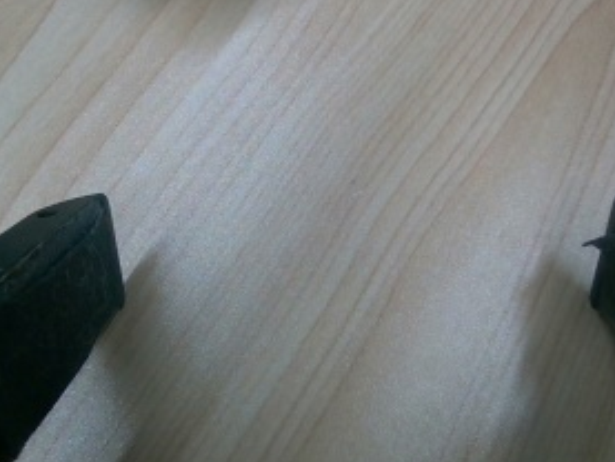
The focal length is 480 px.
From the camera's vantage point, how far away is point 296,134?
10.9 cm

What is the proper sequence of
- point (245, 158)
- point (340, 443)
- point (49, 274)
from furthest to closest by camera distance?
point (245, 158)
point (340, 443)
point (49, 274)

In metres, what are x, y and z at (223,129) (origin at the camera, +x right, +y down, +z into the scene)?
(-0.019, -0.023, 0.110)

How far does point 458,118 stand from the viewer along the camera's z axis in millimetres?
110

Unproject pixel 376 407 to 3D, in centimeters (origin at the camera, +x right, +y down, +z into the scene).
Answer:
(1.3, 3.2, 8.8)

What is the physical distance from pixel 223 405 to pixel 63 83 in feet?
0.276

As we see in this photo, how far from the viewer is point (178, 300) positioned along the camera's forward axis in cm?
9.6

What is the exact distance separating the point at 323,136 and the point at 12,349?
0.073 metres

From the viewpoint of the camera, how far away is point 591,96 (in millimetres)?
112

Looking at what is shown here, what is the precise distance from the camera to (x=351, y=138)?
10.8 centimetres

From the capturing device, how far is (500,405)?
87 millimetres

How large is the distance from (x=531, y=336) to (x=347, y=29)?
3.28 inches

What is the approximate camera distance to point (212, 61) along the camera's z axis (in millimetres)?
117

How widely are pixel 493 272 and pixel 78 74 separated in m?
0.106

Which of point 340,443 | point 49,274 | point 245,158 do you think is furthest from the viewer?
point 245,158

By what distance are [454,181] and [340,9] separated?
0.055 m

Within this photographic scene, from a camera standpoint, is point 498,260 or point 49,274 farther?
point 498,260

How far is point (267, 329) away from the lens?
94mm

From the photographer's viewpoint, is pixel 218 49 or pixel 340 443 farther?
pixel 218 49

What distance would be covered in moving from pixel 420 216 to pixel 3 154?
93mm

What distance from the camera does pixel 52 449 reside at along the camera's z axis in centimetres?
8.7

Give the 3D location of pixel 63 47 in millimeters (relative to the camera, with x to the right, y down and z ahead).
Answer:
(-60, -45, 120)

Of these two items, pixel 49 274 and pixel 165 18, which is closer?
pixel 49 274
